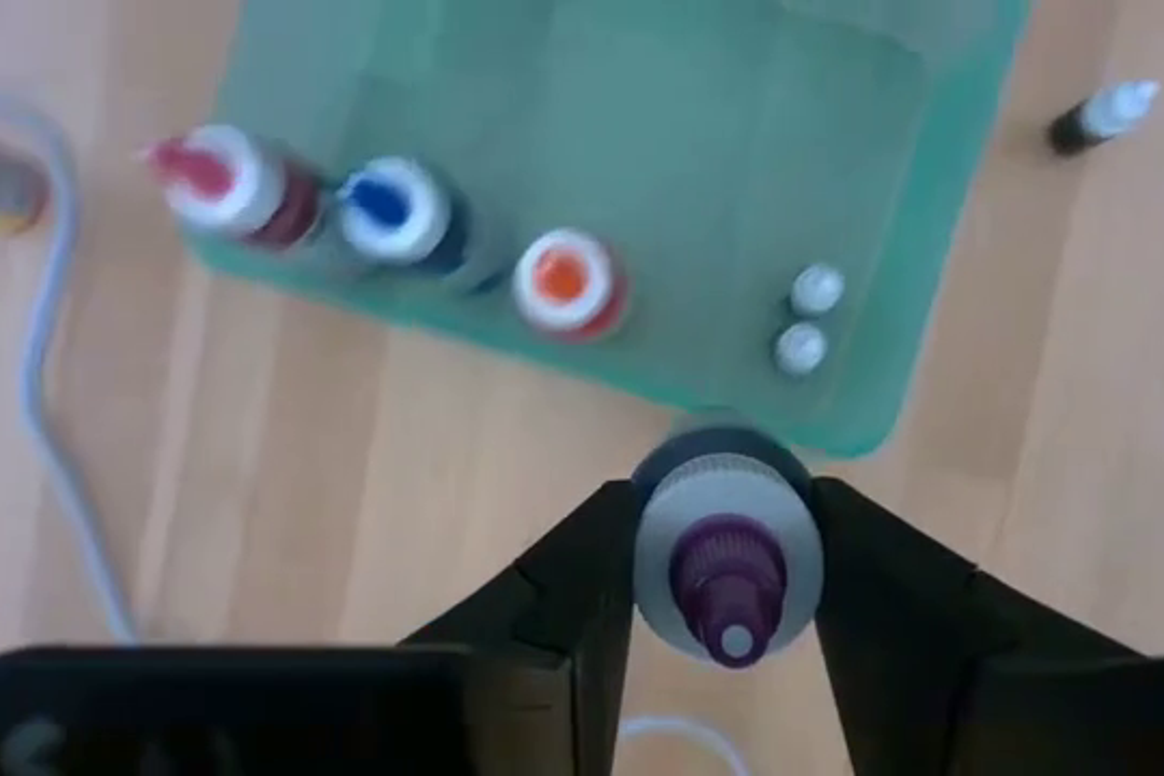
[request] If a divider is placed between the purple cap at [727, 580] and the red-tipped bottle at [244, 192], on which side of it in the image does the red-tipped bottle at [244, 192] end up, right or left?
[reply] Left.
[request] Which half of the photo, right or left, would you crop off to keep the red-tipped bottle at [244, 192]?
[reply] Right.
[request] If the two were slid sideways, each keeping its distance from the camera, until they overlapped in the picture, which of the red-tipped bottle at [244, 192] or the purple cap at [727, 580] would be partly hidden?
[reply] The red-tipped bottle.
